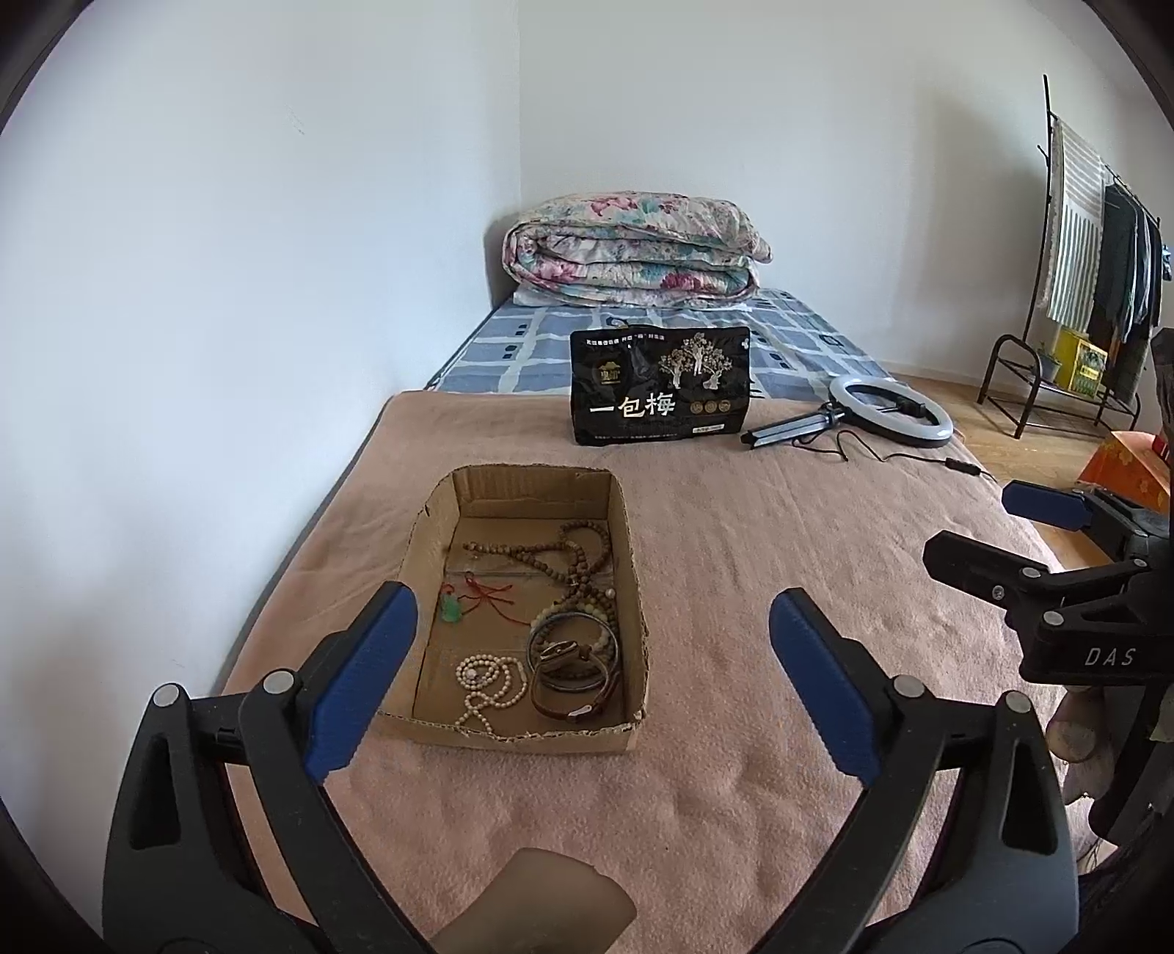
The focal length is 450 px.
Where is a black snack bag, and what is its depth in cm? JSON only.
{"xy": [662, 387], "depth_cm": 56.9}
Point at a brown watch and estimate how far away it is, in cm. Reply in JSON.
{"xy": [576, 704], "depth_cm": 29.1}
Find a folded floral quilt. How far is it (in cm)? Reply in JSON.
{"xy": [631, 246], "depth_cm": 112.9}
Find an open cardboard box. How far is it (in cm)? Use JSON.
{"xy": [442, 515], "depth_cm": 41.2}
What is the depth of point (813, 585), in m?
0.385
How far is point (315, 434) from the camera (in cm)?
47.3
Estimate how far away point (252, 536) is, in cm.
36.0
